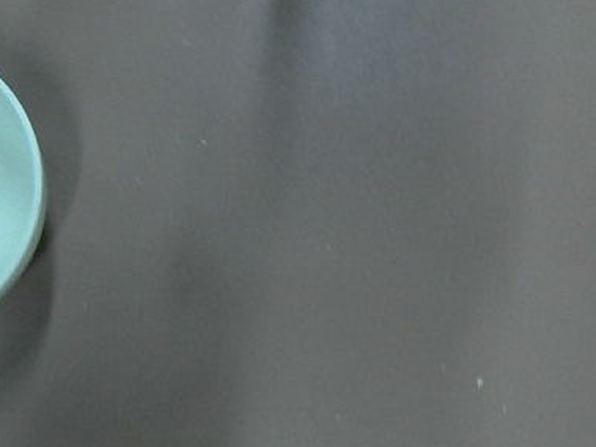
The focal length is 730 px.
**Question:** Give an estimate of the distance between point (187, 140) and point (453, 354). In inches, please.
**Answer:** ~6.7 inches.

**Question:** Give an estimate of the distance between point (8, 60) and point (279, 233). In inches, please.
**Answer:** ~6.4 inches.

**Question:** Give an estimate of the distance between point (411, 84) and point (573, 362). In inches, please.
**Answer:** ~6.4 inches.

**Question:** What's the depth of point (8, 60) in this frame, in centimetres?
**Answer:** ~37.7 centimetres.

